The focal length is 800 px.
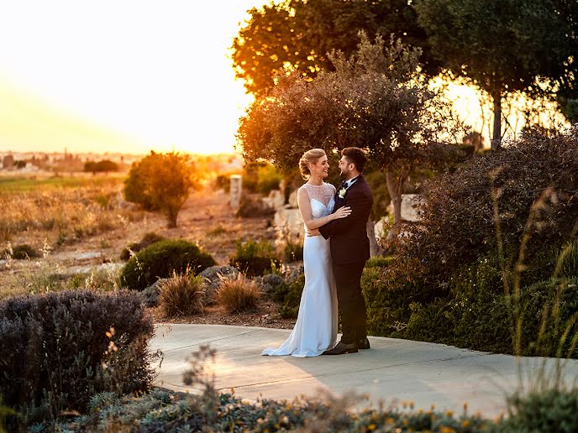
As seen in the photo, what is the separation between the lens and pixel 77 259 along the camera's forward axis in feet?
69.8

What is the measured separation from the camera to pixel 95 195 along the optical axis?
125 ft

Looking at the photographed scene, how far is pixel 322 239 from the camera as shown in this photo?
29.4 ft

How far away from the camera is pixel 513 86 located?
866 inches

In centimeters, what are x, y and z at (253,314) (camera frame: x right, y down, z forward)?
(-56, 152, 1245)

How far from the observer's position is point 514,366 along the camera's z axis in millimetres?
7392

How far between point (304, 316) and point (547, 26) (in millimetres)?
13482

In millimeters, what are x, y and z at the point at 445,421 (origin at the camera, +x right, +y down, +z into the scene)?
(911, 1194, 4620)

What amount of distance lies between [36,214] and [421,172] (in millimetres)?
14192

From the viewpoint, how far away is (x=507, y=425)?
4.31 meters

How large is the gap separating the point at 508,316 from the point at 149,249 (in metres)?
8.14

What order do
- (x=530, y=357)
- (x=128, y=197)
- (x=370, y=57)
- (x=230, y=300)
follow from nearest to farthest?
(x=530, y=357) < (x=230, y=300) < (x=370, y=57) < (x=128, y=197)

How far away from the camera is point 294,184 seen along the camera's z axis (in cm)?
2710

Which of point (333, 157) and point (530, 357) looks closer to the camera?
point (530, 357)

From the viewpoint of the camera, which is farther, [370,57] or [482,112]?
[482,112]

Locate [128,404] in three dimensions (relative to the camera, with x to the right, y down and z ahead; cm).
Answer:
(-131, 153, 654)

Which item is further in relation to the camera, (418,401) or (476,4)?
(476,4)

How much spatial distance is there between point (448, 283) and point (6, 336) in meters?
5.39

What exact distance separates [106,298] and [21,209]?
22169 millimetres

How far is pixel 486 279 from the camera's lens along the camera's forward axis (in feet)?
30.4

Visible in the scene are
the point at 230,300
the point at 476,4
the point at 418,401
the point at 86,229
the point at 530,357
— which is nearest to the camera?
the point at 418,401

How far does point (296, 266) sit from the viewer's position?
16.7m

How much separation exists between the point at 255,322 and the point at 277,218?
14043 millimetres
